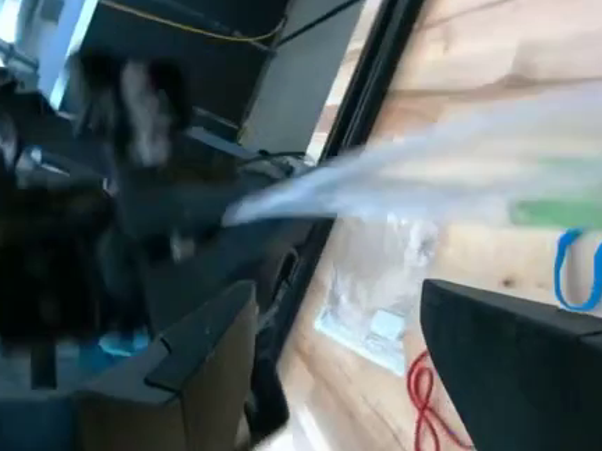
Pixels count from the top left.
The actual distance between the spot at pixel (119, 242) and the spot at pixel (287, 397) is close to 379 mm.
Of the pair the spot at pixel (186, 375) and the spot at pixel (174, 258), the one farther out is the spot at pixel (174, 258).
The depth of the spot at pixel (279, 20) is 4198 mm.
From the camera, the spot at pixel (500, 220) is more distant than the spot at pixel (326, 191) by 174 mm.
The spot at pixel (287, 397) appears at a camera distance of 506 mm.
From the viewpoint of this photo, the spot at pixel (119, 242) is 181 mm away.
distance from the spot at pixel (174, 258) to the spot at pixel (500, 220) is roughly 232 mm
